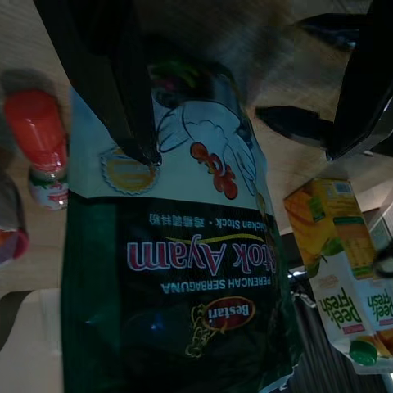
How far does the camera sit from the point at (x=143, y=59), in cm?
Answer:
around 8.5 centimetres
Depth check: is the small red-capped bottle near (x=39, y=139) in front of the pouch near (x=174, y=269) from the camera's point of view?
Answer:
no
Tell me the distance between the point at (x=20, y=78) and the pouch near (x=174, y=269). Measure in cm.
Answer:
around 14.0 centimetres
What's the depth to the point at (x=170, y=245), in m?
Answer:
around 0.138 metres
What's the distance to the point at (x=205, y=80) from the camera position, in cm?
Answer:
around 17.9 centimetres
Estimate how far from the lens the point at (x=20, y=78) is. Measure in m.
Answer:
around 0.188 metres
